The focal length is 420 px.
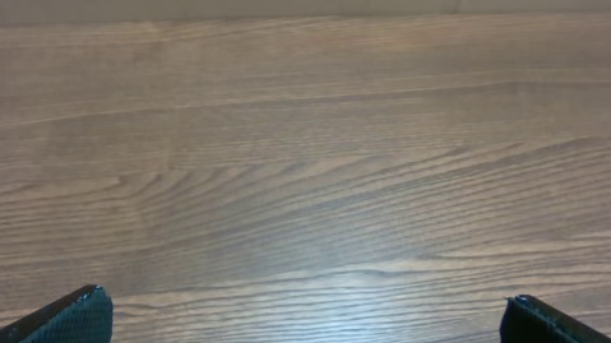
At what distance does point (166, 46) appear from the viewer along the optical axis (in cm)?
52.5

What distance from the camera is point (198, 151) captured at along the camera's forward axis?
0.434 meters

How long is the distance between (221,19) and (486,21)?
1.294ft

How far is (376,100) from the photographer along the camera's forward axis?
1.637ft

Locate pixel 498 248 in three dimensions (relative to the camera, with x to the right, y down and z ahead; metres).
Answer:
(0.185, 0.074, 0.396)

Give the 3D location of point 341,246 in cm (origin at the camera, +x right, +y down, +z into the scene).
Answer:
(3.3, 6.9, 38.4)

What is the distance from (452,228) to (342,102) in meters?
0.191

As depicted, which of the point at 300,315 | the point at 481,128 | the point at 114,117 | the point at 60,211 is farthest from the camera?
the point at 481,128

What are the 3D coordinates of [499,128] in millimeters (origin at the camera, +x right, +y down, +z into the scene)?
(231, -52, 489)

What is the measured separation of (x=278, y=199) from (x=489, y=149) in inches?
9.75

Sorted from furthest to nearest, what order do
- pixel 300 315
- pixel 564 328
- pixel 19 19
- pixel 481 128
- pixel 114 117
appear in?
1. pixel 19 19
2. pixel 481 128
3. pixel 114 117
4. pixel 300 315
5. pixel 564 328

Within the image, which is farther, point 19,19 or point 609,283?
point 19,19

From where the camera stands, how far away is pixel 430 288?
0.367 metres

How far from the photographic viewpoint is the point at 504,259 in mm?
389

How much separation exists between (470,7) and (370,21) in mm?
161

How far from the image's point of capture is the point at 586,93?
53.9 centimetres

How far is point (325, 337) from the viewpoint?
1.103 feet

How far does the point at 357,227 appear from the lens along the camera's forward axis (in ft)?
1.301

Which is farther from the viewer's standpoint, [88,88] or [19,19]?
[19,19]

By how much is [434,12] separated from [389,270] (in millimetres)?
427

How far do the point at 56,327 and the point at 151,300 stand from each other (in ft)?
0.944

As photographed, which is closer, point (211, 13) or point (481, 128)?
point (481, 128)

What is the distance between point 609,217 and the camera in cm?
42.6
